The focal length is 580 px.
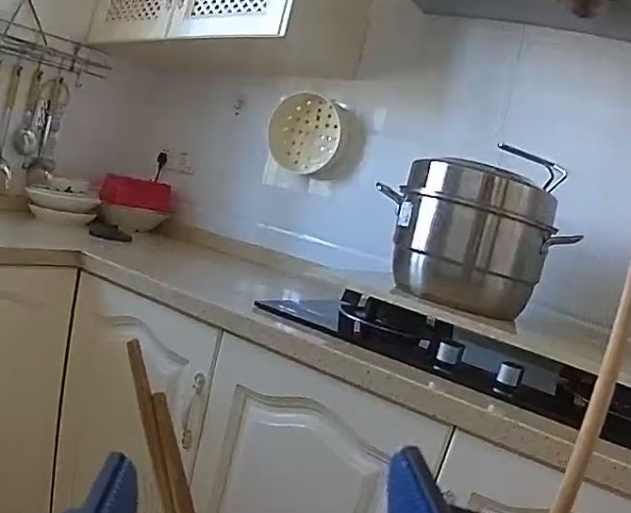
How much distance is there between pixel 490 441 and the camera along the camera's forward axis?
0.694 m

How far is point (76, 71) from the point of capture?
5.283 ft

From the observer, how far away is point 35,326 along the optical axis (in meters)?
1.074

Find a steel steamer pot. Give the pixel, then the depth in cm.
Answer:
(477, 239), 94.2 cm

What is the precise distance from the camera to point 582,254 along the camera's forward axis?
117.4cm

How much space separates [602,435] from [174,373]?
70.8 centimetres

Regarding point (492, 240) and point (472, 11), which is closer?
point (492, 240)

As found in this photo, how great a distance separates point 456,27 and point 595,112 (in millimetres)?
405

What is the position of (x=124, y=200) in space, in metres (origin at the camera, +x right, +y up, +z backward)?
(-0.562, 0.173, -1.652)

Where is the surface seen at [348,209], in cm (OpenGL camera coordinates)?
(8.6, 12.1, -149.8)

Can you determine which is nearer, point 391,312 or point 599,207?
point 391,312

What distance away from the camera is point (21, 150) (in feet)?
4.979

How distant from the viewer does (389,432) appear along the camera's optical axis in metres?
0.772

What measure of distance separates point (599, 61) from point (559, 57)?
0.096 meters

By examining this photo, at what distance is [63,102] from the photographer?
1.604m

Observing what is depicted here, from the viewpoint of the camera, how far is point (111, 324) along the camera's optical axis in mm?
1084

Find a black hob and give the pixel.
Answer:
[473, 348]

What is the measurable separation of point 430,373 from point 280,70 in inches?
40.92

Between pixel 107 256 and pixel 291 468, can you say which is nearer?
pixel 291 468
